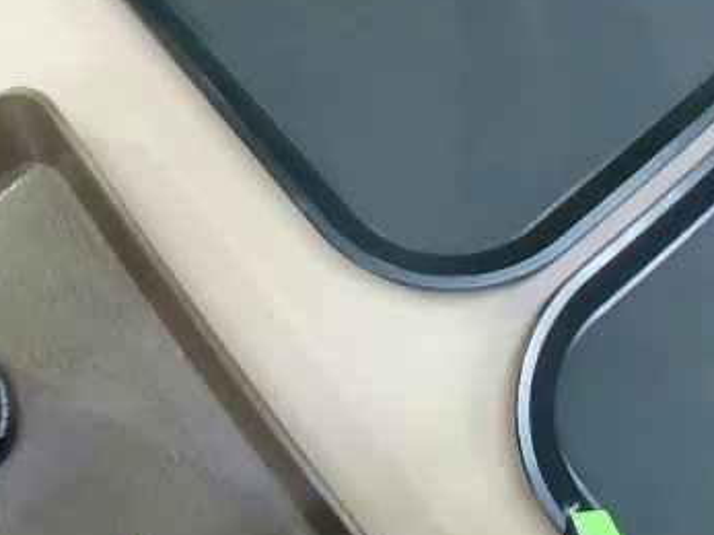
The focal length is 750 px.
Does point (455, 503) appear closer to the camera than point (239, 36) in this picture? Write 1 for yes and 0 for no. 1
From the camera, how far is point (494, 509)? 237 millimeters
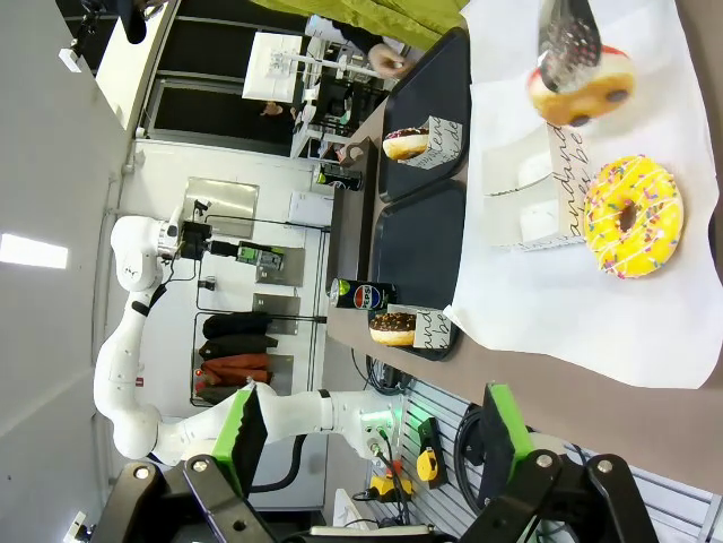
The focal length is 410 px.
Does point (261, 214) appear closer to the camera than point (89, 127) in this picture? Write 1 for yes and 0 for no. 0
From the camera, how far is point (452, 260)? 572 millimeters
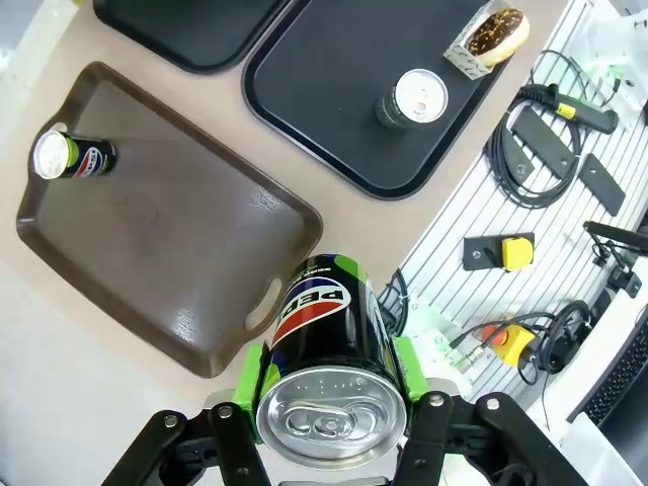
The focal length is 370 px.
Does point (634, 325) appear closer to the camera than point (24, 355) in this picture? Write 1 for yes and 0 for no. 0
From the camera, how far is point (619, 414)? 681 millimeters
